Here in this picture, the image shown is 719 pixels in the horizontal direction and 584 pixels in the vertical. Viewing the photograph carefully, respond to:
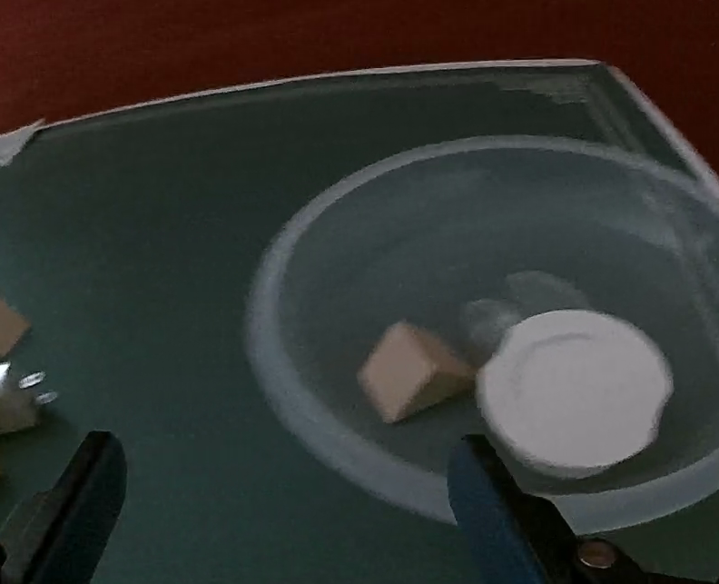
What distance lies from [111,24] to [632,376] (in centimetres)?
61.7

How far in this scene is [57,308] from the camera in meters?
0.28

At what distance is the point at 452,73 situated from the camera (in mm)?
474

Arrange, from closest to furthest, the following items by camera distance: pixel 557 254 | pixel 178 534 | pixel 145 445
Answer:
pixel 178 534 < pixel 145 445 < pixel 557 254

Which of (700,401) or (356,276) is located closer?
(700,401)

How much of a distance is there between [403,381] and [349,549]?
0.06m

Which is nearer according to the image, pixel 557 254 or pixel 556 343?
pixel 556 343

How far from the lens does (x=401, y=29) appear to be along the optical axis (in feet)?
1.73

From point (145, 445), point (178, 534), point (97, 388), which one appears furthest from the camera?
point (97, 388)

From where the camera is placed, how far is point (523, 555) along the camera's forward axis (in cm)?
7.5

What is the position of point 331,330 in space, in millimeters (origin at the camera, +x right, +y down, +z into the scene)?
(-11, 15, 220)

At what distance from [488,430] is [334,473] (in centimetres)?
5.4

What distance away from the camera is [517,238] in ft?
0.86

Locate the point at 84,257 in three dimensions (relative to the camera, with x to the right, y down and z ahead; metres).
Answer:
(-0.170, -0.022, 0.318)

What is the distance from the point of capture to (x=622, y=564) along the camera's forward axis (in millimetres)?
70

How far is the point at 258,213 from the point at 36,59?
18.48 inches

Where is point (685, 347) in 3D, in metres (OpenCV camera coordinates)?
(0.133, 0.022, 0.198)

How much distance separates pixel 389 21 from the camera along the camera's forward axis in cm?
52.4

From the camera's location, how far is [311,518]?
0.545ft

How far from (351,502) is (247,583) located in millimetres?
42

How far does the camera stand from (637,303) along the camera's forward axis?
220 mm

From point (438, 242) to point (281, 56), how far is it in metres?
0.39

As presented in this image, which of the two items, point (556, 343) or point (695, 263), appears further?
point (695, 263)
